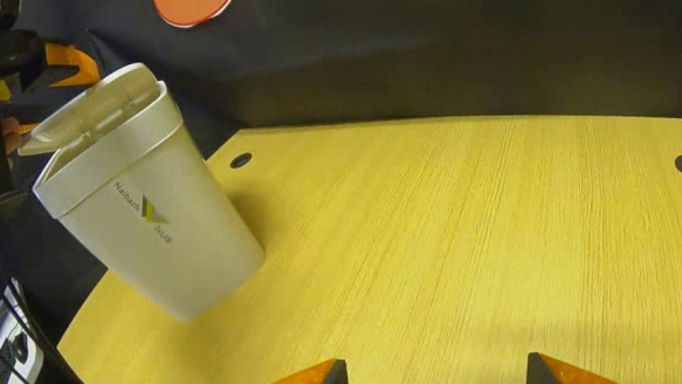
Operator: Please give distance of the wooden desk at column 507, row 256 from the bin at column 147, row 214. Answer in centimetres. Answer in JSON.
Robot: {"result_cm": 41.6}
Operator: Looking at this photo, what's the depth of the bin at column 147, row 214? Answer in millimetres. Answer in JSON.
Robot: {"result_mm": 406}
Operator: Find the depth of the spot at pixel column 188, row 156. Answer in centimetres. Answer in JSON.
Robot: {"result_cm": 42.1}
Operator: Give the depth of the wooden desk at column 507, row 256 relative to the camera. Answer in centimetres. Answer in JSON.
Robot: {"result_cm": 37.8}
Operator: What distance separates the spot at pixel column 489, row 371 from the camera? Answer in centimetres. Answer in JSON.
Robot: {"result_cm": 28.2}
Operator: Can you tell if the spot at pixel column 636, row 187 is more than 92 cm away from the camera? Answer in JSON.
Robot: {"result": false}
